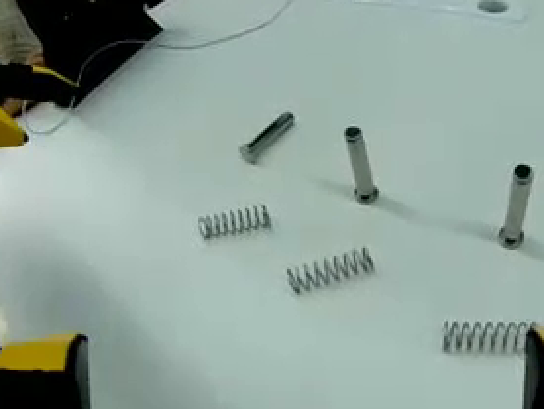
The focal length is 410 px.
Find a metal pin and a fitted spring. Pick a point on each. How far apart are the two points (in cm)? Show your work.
Metal pin: at (258, 144), depth ≈ 34.7 cm
Fitted spring: at (346, 266), depth ≈ 24.6 cm
Gap in the image plane ≈ 10.0 cm
Depth gap = 34.7 - 24.6 = 10.1 cm
Straight-line distance = √(gap in the image plane² + depth gap²) = √(10.0² + 10.1²) = 14.2 cm
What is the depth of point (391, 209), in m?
0.272
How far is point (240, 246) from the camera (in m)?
0.279
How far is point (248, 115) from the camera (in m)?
0.403
